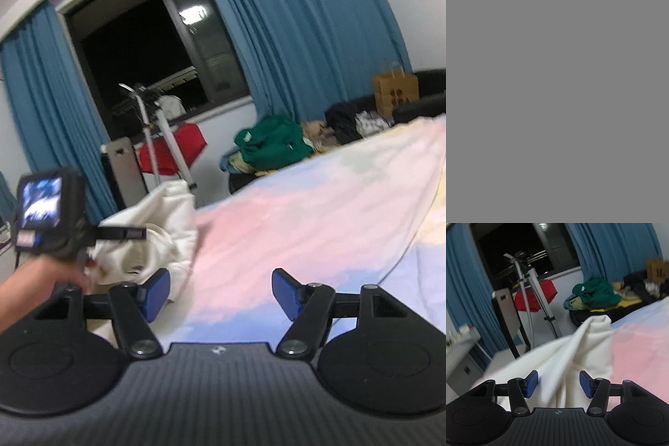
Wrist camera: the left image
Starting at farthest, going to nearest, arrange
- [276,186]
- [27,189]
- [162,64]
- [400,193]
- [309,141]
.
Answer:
1. [162,64]
2. [309,141]
3. [276,186]
4. [400,193]
5. [27,189]

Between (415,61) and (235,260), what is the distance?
2.125m

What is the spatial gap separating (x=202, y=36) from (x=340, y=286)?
6.631 ft

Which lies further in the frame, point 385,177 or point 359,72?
point 359,72

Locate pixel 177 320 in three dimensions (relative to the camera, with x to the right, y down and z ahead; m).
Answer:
(-0.065, 0.137, 0.341)

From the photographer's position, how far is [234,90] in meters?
1.768

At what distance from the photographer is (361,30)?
4.147 feet

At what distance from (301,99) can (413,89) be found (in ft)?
2.703

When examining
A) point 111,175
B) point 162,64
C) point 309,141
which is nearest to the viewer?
point 111,175

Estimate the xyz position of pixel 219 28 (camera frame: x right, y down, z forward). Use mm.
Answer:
(-24, -1487, 1549)

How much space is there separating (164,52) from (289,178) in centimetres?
180.4

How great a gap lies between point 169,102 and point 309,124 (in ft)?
4.358

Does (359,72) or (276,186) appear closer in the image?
(276,186)

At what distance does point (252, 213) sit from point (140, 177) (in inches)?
42.38

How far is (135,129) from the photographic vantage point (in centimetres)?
218.9

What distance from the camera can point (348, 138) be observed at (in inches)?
44.98

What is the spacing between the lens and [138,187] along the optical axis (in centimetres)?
139.3

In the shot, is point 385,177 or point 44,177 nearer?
point 44,177

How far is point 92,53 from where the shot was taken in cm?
169.7

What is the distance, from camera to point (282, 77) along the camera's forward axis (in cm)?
151.0

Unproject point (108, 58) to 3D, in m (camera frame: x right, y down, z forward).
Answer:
(-1.000, -1.436, 1.735)

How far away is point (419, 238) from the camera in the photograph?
0.913 ft

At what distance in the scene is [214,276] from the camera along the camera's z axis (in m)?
0.403
